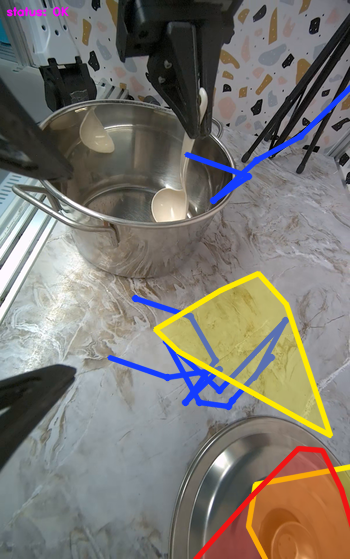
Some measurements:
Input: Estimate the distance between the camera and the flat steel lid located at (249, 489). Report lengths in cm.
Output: 26.0
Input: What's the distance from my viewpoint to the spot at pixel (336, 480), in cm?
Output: 29.1
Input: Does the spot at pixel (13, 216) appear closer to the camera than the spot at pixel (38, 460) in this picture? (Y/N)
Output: N
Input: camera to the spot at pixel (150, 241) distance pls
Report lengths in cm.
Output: 25.1
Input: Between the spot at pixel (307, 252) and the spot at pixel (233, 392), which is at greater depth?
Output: spot at pixel (307, 252)
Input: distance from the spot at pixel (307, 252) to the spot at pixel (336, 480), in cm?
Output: 41.9
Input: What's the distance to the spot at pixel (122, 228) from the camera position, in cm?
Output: 22.6
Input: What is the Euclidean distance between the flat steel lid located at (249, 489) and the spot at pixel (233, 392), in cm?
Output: 11.2
